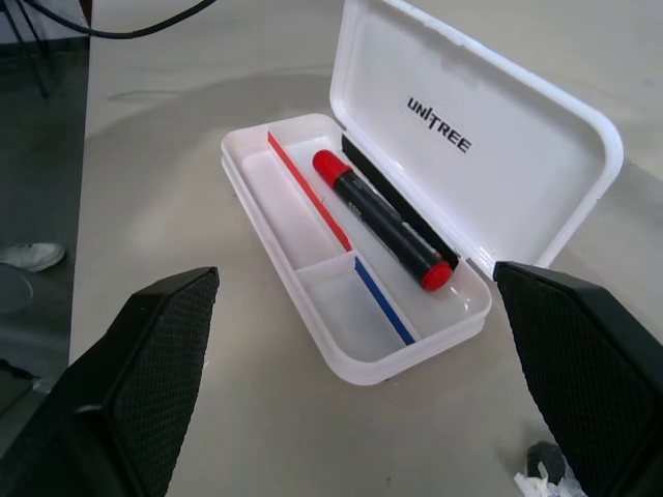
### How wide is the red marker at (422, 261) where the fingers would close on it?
About 1.9 cm.

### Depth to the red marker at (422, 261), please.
That's 23.7 cm.

